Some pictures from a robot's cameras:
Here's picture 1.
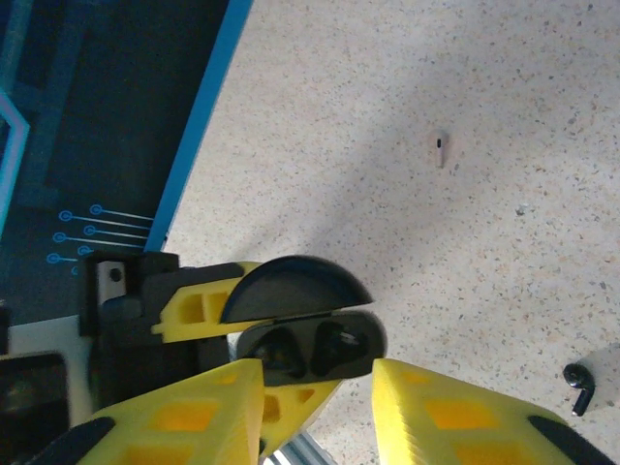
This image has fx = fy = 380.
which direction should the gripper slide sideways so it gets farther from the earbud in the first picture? left
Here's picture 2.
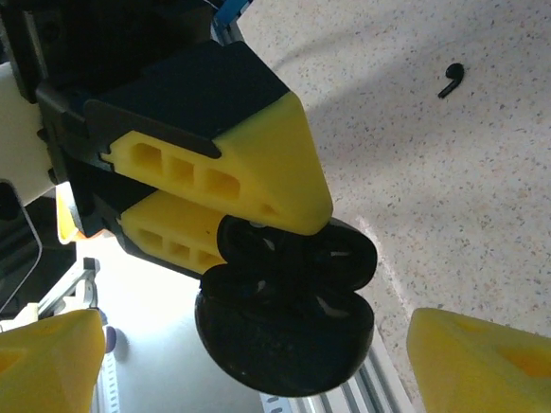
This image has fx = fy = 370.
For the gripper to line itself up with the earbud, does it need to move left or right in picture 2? right
